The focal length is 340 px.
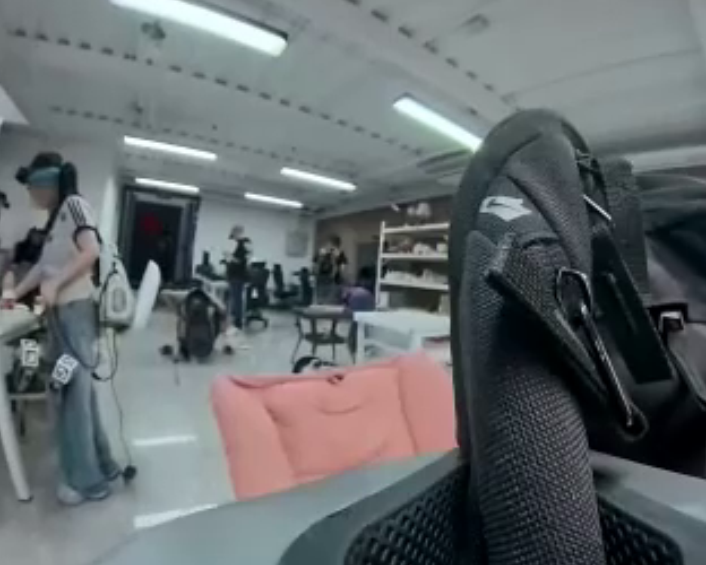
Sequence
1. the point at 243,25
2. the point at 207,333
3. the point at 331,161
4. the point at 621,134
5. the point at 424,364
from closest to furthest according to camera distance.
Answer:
the point at 424,364
the point at 243,25
the point at 621,134
the point at 207,333
the point at 331,161

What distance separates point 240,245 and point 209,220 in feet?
5.107

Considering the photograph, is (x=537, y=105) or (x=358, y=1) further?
(x=537, y=105)

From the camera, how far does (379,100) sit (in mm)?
3517

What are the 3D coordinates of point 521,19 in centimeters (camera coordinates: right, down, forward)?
(96.9, -183.2, 179.2)

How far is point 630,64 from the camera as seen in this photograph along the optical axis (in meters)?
1.744

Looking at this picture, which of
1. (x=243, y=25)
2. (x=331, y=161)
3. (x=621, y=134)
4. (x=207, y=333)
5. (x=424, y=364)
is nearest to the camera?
(x=424, y=364)

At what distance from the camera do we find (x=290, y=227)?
23.092ft

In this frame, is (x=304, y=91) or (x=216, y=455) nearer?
(x=216, y=455)

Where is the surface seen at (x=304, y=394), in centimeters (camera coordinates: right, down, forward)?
(-12.2, 25.8, 82.6)

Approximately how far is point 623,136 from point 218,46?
13.777 ft

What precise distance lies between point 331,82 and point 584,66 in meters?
2.403

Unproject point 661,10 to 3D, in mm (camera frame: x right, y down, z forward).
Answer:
(1667, -1762, 1165)

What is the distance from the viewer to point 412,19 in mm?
2128

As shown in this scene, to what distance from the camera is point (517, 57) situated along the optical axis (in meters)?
2.207

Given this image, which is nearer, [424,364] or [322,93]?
[424,364]

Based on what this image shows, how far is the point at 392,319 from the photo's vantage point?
2.658m

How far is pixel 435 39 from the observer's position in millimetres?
2286

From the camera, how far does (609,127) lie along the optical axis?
8.926 ft

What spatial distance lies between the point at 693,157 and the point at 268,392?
12.202ft

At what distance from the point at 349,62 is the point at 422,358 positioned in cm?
291.6

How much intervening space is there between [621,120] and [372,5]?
8.518ft

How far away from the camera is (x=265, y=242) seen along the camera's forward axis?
6.949m
